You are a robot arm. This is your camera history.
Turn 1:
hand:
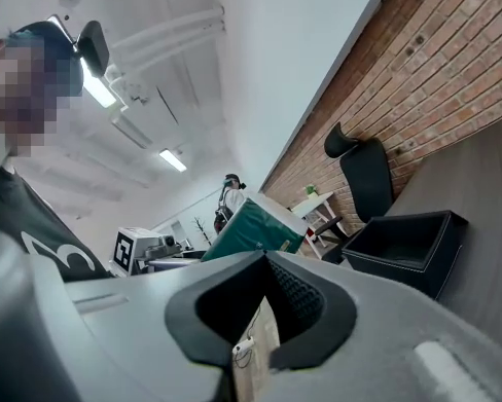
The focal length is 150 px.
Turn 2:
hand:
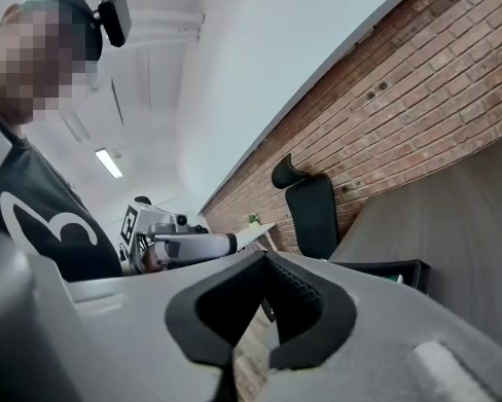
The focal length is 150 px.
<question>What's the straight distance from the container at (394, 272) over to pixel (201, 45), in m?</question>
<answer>2.00</answer>
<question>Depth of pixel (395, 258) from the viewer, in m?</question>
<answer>0.28</answer>
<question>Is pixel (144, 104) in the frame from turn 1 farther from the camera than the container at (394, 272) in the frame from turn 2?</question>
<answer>yes</answer>
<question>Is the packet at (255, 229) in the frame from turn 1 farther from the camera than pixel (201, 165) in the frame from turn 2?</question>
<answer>no</answer>
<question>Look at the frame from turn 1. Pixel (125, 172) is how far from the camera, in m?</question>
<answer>3.33</answer>
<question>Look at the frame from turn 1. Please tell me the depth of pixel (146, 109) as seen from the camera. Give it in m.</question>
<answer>1.61</answer>
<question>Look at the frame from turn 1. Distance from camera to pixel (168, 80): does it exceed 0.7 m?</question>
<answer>yes</answer>
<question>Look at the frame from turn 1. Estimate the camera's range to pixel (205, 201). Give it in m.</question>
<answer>4.57</answer>
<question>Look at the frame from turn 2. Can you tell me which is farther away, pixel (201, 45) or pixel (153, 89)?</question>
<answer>pixel (153, 89)</answer>
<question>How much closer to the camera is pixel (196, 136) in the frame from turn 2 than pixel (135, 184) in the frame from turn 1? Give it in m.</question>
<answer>2.02</answer>
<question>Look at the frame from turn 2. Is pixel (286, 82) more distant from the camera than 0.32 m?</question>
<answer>yes</answer>
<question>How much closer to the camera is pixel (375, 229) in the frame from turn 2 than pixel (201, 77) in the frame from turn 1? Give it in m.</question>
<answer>1.45</answer>
